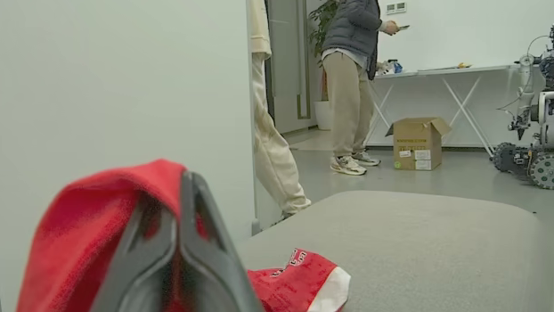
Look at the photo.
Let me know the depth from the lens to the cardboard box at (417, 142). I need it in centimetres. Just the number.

340.6

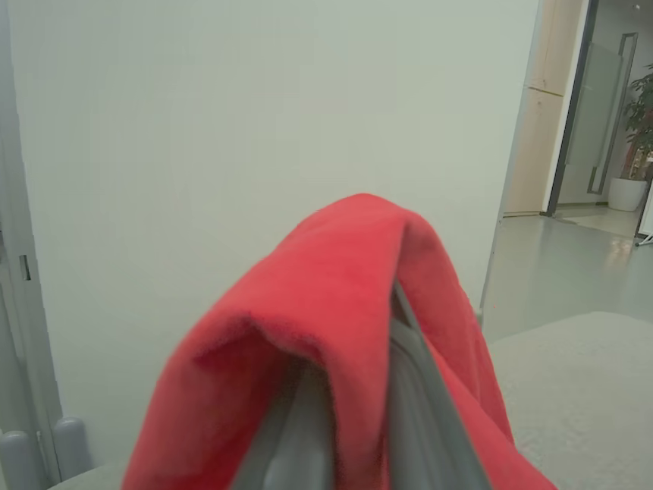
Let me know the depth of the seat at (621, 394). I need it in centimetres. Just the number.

48.7

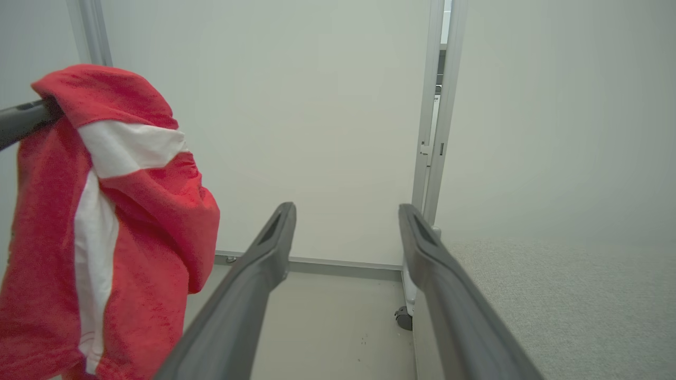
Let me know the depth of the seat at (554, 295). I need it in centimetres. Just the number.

35.0

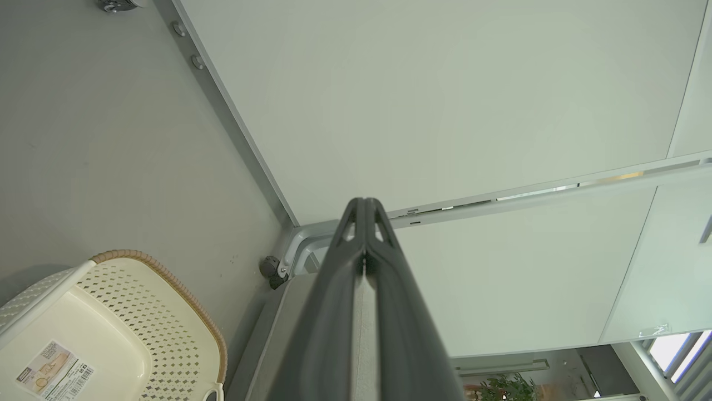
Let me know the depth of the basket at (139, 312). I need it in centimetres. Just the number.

42.8

